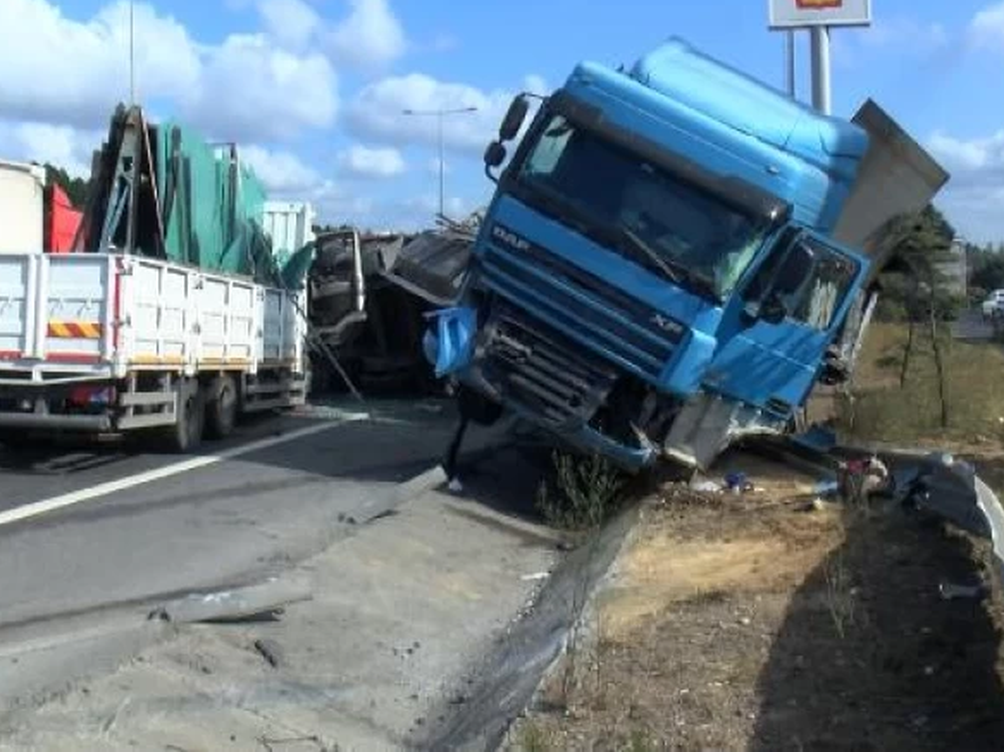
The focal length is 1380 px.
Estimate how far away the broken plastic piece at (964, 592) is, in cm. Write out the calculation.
Opposite edges: (938, 590), (985, 590)
Actual span ~ 24.6 cm
Apparent span = 985 - 938 = 47 px
Distance from the camera = focal length * actual span / apparent span = 1380 * 24.6 / 47 = 722.3 cm
